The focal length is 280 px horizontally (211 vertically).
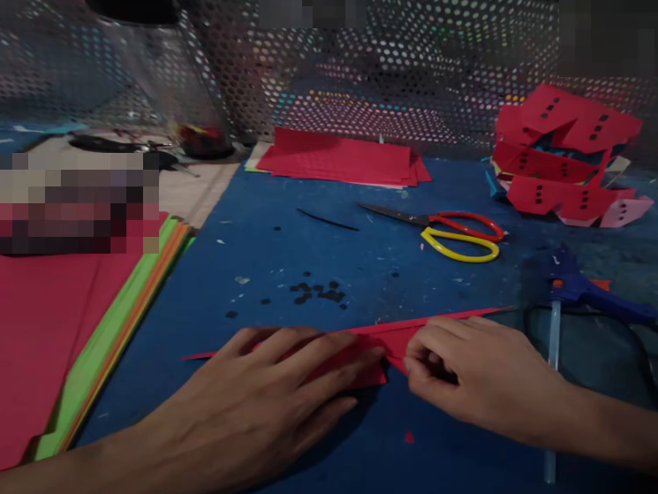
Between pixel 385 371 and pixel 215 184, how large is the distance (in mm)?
371

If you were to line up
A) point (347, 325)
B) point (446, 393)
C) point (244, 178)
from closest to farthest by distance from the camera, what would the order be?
1. point (446, 393)
2. point (347, 325)
3. point (244, 178)

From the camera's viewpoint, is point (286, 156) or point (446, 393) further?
point (286, 156)

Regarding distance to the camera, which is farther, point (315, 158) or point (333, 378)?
point (315, 158)

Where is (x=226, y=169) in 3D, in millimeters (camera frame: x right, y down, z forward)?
(-133, -139, 456)

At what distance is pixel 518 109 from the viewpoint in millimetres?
334

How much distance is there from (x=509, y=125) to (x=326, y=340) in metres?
0.422

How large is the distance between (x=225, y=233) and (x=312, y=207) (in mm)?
108

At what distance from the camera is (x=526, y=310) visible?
0.781 ft

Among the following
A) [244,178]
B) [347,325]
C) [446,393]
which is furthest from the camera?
[244,178]

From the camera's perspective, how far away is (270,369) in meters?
0.179

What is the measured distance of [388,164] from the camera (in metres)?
0.446

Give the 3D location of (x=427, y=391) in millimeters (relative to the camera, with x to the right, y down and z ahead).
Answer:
(66, 133, 169)

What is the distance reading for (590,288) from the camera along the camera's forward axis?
23.0 centimetres

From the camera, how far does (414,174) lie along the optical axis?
17.01 inches

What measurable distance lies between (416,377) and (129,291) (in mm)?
265

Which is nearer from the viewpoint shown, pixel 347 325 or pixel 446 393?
pixel 446 393

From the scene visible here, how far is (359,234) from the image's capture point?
1.114 feet

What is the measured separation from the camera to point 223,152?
1.548 feet

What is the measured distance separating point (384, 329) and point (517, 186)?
0.981ft

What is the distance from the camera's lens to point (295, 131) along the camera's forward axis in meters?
0.492

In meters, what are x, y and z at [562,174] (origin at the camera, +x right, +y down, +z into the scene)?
(0.318, -0.135, 0.327)

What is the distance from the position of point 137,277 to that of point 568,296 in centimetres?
41.9
